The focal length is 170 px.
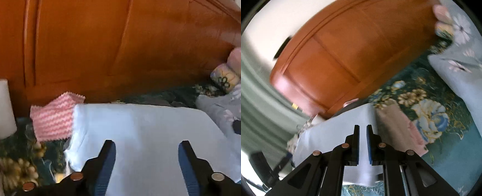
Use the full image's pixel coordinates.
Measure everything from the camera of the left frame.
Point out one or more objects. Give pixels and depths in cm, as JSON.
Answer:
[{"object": "pink zigzag cloth", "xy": [54, 120], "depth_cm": 47.4}, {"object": "pale blue folded garment", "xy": [156, 126], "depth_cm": 22.1}, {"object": "floral bedspread", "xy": [15, 170], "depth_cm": 33.5}, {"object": "orange wooden headboard", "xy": [101, 15], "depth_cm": 44.5}]

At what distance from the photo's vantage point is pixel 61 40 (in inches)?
16.83

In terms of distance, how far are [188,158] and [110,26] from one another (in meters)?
0.47

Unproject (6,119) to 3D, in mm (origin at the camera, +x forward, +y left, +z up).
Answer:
(387, 317, -58)

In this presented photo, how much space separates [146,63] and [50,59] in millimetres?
373

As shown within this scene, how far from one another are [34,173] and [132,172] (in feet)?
1.02

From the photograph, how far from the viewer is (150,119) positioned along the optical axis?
0.735 feet

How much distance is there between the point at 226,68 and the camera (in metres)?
0.99

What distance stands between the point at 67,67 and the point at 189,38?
56.1cm

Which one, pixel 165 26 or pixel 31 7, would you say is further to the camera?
pixel 165 26

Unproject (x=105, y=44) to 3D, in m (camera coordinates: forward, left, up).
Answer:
(0.513, 0.049, 0.165)

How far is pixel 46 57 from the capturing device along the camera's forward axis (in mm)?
431

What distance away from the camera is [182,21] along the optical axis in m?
0.62

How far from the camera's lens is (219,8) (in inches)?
27.94

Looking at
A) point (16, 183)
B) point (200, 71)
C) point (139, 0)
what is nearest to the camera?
point (16, 183)

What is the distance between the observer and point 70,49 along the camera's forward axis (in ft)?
1.50

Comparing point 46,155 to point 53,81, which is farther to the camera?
point 53,81

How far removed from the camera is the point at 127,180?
16.3cm
